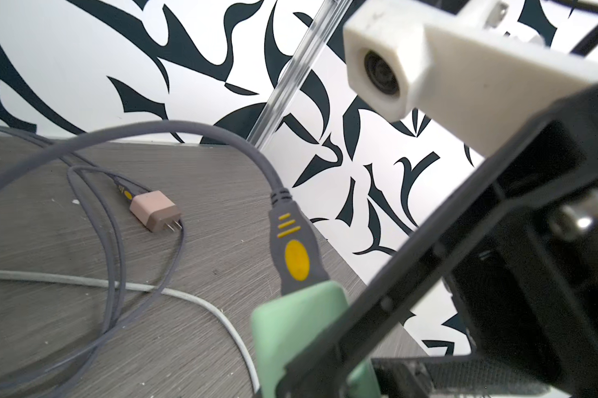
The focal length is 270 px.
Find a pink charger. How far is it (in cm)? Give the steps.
Location: (155, 210)
Edges: (142, 223), (167, 198)
Apparent size = sqrt((167 - 142)^2 + (223 - 198)^2) = 35 px
True size: about 4.5 cm
Distance from the camera = focal length * true size / apparent size = 270 * 4.5 / 35 = 34.7 cm
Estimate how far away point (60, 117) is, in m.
0.385
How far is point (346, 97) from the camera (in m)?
0.639
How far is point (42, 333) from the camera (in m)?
0.232
